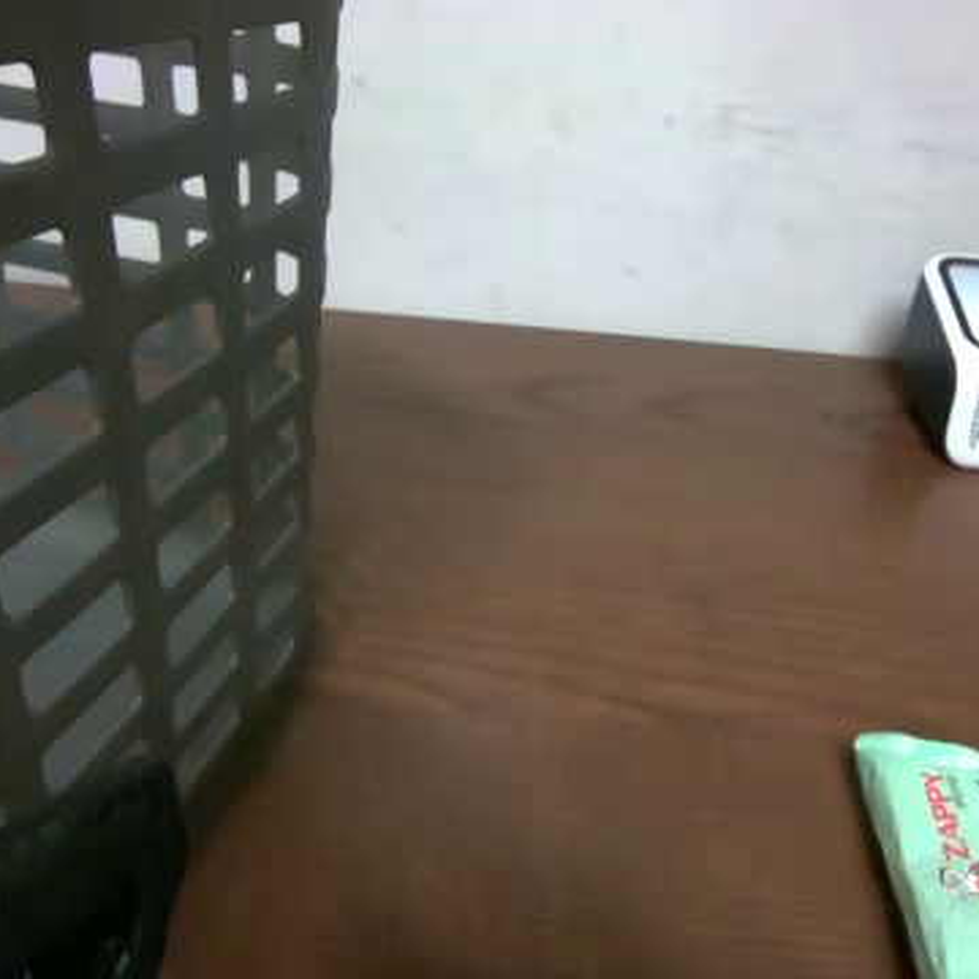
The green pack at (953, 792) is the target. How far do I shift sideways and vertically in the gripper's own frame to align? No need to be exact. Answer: You'd move 11 cm to the right and 13 cm down.
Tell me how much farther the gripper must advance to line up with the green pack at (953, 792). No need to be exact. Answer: Something like 14 cm.
